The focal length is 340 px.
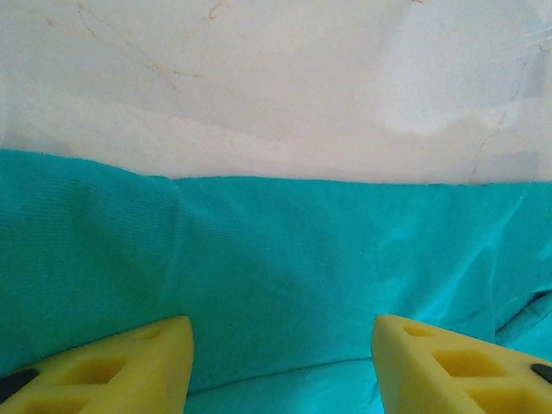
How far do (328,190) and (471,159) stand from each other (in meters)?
0.135

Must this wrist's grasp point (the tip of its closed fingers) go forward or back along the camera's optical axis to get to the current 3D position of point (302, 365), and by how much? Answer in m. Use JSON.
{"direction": "forward", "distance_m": 0.029}

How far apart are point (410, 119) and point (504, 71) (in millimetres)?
130

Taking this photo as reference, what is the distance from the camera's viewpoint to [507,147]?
25.1cm

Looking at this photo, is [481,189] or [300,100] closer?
[300,100]

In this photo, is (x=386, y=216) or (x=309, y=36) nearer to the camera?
(x=309, y=36)

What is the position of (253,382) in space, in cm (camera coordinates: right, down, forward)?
(-0.8, 5.9, 11.2)

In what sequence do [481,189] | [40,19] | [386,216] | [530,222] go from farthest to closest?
[530,222], [481,189], [386,216], [40,19]

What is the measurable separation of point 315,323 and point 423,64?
14.1cm

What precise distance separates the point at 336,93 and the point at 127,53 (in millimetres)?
80

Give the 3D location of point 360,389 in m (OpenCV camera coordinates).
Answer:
(0.036, 0.078, 0.144)

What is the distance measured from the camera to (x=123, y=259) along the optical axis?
0.082 metres

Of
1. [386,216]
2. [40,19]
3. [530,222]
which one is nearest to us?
[40,19]

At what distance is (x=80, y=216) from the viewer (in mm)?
76

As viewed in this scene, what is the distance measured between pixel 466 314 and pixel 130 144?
0.214m

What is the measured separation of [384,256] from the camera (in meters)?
0.152

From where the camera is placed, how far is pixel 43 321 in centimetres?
7.2

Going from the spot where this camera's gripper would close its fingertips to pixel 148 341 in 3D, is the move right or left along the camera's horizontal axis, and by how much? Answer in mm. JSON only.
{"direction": "left", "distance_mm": 30}

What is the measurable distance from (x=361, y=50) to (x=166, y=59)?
3.45 inches

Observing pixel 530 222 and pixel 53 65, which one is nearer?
pixel 53 65

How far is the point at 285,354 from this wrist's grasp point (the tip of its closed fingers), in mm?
30

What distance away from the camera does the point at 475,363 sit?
7.0 centimetres

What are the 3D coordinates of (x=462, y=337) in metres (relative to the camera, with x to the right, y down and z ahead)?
(0.042, 0.029, 0.075)

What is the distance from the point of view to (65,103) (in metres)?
0.080

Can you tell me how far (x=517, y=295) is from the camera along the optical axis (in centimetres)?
26.1

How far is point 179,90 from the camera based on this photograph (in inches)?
3.80

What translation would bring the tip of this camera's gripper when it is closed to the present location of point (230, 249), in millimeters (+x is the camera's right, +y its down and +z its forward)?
(-15, -22, 7)
